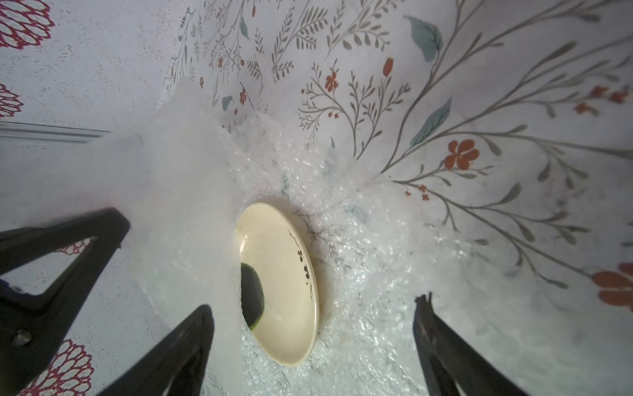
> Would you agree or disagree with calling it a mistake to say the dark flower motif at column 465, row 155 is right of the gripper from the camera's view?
disagree
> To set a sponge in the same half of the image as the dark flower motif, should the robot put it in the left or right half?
right
